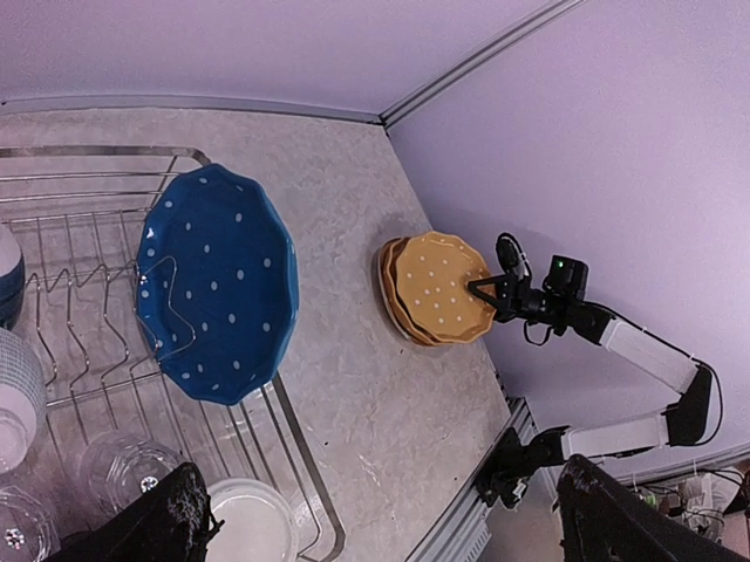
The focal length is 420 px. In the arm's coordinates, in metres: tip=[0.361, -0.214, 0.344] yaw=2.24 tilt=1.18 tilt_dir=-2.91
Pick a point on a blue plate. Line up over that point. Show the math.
Blue plate: pixel (217, 299)
Going straight down, the gripper lands at: (117, 476)
Gap right in the picture: about 0.034 m
Gap up in the picture: about 0.152 m
Picture right, in the arm's axes = (cos(yaw), sin(yaw)) = (cos(2.24), sin(2.24)) = (-0.620, 0.784)
Picture up, in the arm's axes = (-sin(yaw), cos(yaw)) = (-0.784, -0.620)
Move = gap right * picture right + gap up * picture up = 0.034 * (-0.620, 0.784) + 0.152 * (-0.784, -0.620) = (-0.140, -0.068) m
Goal = tip + move = (0.361, -0.214) + (-0.140, -0.068) = (0.221, -0.282) m
Distance to move = sqrt((-0.140)^2 + (-0.068)^2) = 0.156 m
Lined up before moving (within 0.02 m)? 0.156 >= 0.02, so no
